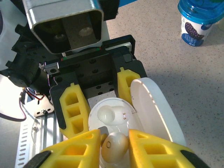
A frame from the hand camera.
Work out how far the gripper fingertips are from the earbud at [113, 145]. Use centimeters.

1.0 centimeters.

